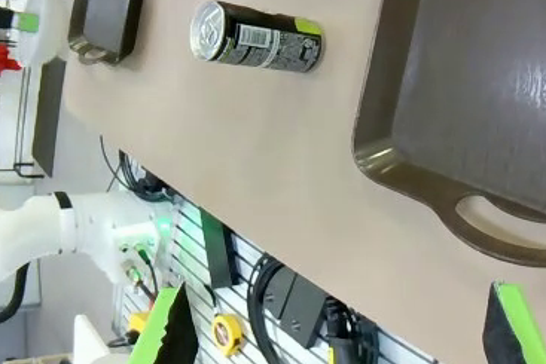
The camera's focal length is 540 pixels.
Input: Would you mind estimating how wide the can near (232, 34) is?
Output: Approximately 1.9 in.
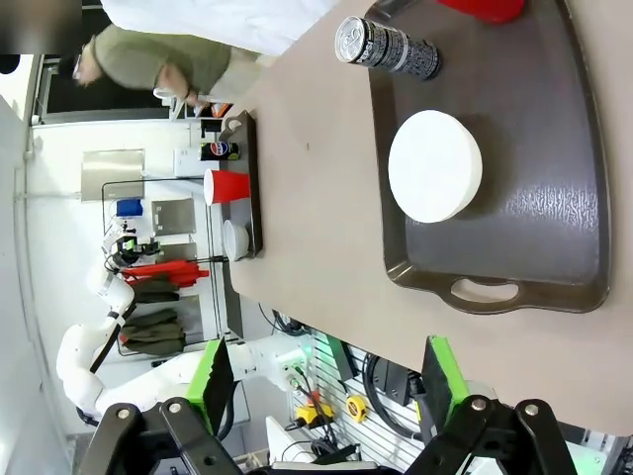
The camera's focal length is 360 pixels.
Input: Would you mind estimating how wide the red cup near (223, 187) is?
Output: Approximately 3.2 in.
